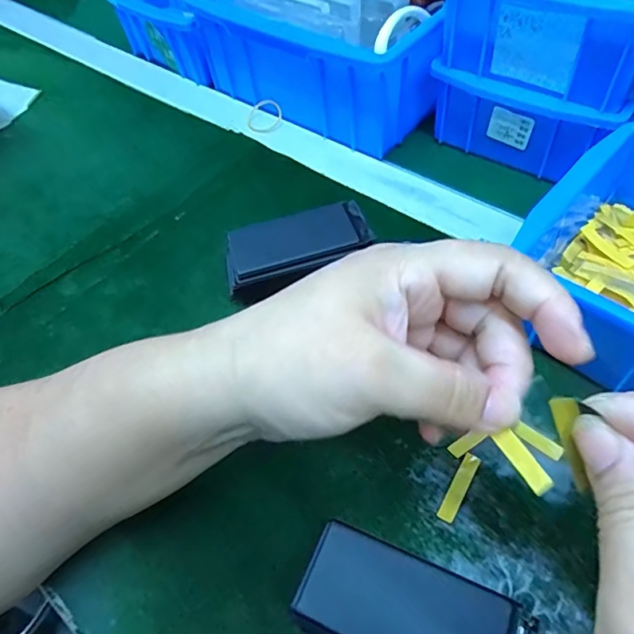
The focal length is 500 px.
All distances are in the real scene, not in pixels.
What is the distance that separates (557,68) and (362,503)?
0.28 metres

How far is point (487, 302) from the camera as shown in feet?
0.57

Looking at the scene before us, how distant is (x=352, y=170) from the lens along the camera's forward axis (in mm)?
387

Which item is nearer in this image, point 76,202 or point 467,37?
point 467,37

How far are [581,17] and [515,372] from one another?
0.742 ft

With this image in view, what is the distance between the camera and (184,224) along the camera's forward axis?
1.197 ft

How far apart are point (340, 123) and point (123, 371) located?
11.38 inches

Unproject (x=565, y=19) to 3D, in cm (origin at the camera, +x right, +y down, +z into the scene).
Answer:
(13.9, -16.7, 28.3)

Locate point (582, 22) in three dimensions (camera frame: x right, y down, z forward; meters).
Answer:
(0.147, -0.163, 0.278)

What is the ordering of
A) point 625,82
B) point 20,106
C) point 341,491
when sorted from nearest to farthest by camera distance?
point 341,491 < point 625,82 < point 20,106

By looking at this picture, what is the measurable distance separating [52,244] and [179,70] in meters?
0.23

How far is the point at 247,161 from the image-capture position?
40.3 centimetres

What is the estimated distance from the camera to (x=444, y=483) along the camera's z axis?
24.3 centimetres

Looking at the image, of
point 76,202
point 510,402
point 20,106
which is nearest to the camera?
point 510,402

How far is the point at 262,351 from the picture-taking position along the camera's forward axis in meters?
0.16

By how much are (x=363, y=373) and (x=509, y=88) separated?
0.896 feet

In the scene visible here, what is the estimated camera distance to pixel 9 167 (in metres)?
0.43

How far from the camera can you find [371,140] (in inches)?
15.21

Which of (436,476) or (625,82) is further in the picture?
(625,82)

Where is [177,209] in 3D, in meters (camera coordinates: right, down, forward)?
(-0.103, -0.080, 0.373)

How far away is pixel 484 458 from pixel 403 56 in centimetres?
26.2

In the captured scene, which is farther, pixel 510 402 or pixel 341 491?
pixel 341 491

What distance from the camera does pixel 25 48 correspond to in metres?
0.56
